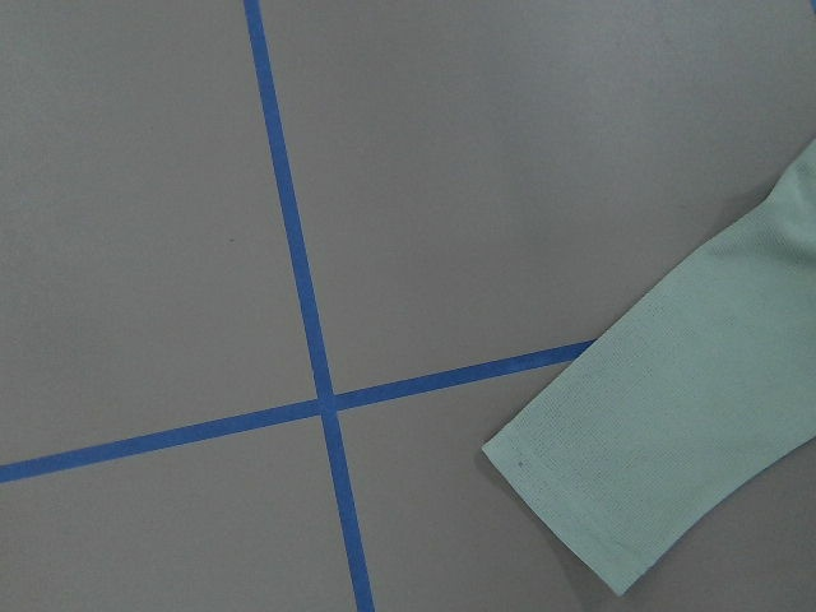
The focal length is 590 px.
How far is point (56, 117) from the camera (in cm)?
37.9
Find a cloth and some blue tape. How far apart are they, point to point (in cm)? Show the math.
Cloth: pixel (692, 394), depth ≈ 38.0 cm
Blue tape: pixel (426, 383), depth ≈ 37.1 cm
Offset in the image plane ≈ 17.1 cm
Depth offset = 38.0 − 37.1 = 0.9 cm
Total distance = √(offset in the image plane² + depth offset²) = √(17.1² + 0.9²) = 17.1 cm
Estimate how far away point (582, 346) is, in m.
0.382
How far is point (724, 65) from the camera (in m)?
0.417
